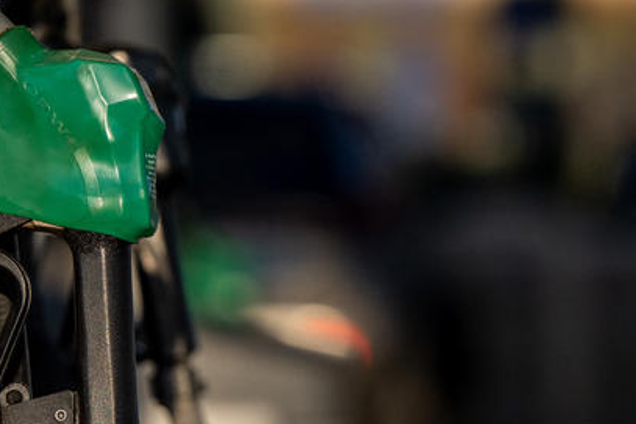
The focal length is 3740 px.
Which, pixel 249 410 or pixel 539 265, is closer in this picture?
pixel 249 410

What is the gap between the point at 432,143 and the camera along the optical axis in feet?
128

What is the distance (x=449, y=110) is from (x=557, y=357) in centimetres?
1814

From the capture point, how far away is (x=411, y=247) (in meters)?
18.4

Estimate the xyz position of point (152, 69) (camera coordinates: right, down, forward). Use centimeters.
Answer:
(-21, -18, 469)

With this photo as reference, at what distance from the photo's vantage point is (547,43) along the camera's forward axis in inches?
1584

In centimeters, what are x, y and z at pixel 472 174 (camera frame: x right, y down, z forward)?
(141, -34, 3421)

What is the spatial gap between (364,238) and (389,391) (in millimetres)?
713

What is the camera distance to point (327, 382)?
28.9ft

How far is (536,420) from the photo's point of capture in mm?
20685

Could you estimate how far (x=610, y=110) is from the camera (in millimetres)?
40540

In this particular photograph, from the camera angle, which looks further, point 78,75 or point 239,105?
point 239,105

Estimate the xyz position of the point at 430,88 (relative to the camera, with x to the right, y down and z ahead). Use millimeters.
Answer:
(1182, -1298, 39300)

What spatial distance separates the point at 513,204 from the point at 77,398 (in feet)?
99.3

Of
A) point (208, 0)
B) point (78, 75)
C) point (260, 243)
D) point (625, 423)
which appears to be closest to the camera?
point (78, 75)

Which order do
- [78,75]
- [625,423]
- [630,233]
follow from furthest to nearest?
[630,233] → [625,423] → [78,75]

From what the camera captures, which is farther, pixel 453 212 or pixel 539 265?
pixel 453 212

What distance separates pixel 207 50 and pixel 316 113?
21.1m

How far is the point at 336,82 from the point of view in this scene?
126 feet

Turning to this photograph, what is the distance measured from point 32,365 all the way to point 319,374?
186 inches

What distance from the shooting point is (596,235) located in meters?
26.3

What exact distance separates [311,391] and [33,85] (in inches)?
217

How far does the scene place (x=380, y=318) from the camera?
52.4 feet
